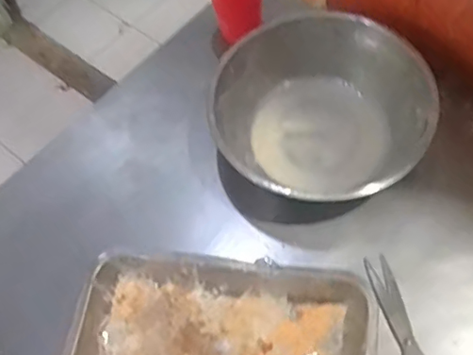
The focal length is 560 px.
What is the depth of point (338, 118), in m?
0.608
